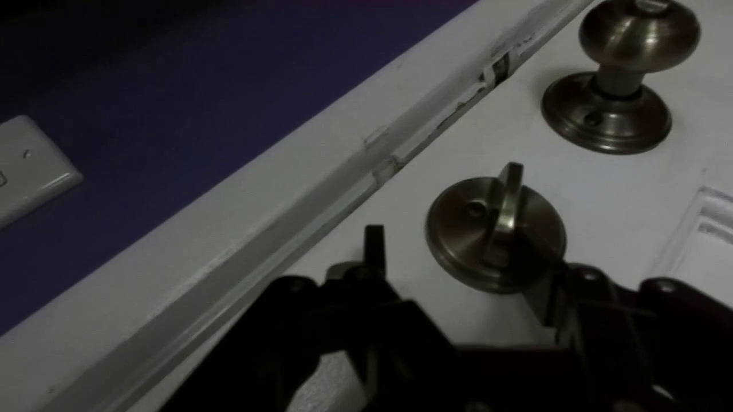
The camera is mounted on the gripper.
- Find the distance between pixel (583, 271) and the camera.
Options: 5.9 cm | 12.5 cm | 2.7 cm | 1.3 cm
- 12.5 cm
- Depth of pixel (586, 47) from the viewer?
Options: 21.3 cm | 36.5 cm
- 21.3 cm
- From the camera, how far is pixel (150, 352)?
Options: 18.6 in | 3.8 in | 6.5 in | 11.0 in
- 6.5 in
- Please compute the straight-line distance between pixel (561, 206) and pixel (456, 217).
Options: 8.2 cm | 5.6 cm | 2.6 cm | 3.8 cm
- 5.6 cm
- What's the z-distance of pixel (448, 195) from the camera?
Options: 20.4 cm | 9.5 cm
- 20.4 cm
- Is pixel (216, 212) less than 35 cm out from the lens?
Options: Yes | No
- Yes
